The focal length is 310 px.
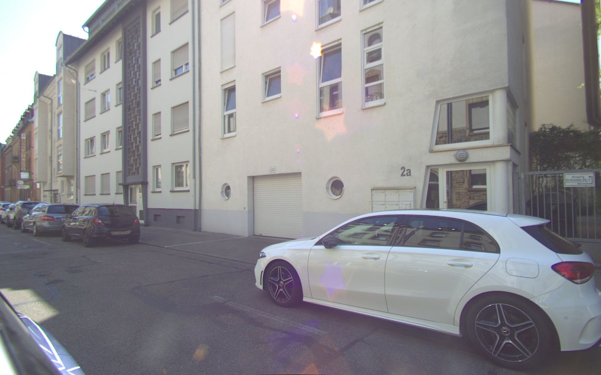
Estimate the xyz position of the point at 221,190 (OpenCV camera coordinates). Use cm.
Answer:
(-311, 16, 1313)

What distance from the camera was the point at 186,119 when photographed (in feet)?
49.6

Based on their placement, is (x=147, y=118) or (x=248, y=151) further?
(x=147, y=118)

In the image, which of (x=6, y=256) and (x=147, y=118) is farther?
(x=147, y=118)

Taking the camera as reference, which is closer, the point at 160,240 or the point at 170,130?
the point at 160,240

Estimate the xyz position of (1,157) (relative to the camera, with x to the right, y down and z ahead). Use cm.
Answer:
(-6528, -622, 6918)

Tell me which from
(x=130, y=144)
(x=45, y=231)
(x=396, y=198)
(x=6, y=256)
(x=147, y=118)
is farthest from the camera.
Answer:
(x=130, y=144)

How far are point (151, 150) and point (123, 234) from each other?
24.1ft

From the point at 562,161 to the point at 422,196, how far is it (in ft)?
20.7

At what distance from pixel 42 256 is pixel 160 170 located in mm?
8632

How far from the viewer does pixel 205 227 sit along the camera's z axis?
13784 millimetres

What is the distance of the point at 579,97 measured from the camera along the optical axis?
17.4 meters

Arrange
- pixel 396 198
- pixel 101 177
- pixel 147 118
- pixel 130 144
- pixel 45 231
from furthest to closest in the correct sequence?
pixel 101 177, pixel 130 144, pixel 147 118, pixel 45 231, pixel 396 198

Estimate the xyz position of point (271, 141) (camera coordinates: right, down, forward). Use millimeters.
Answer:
(-882, -1585, 11208)

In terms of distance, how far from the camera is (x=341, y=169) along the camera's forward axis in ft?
30.5

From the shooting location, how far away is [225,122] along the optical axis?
524 inches

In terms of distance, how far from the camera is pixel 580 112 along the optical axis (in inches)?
684

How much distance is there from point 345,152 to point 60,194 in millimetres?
31175

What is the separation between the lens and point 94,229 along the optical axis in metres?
10.3

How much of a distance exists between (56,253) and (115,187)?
1209 centimetres

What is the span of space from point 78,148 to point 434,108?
89.4 feet

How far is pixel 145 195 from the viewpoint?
681 inches

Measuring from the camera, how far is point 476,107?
1043cm
